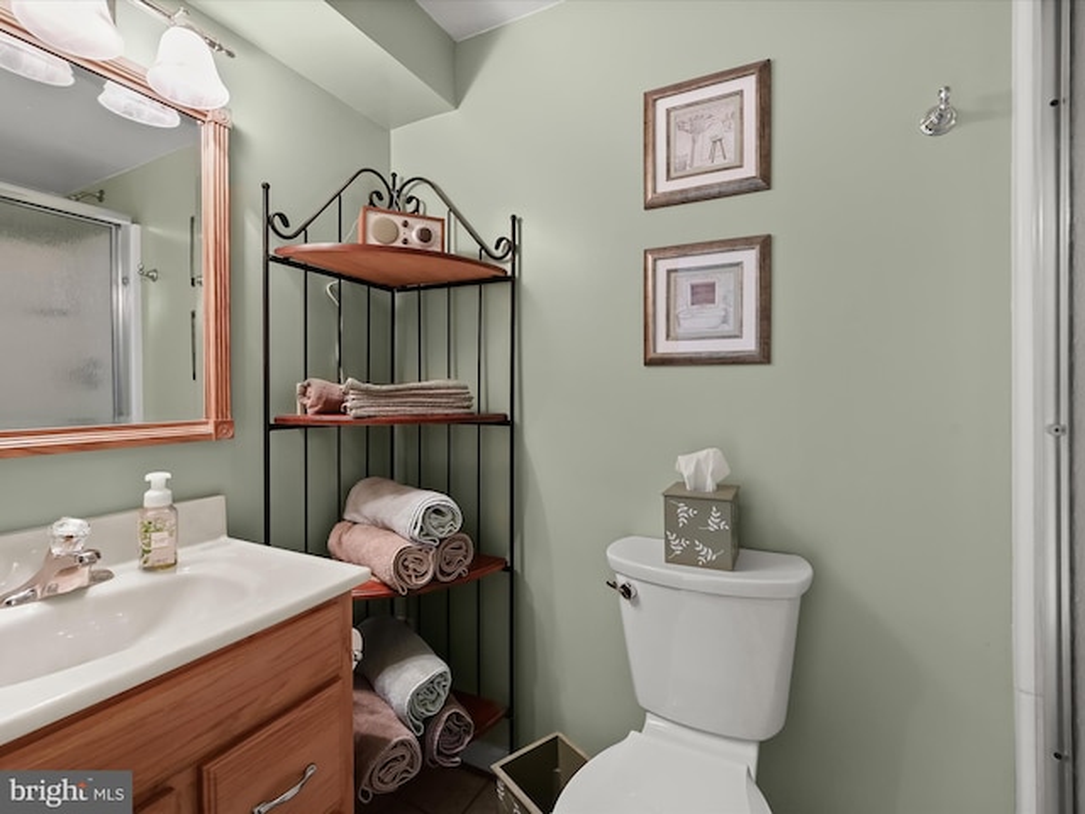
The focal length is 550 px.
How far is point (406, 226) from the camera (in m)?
1.497
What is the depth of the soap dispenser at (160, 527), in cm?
111.1
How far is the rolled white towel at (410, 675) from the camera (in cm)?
142.3
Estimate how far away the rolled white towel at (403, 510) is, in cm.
143.8
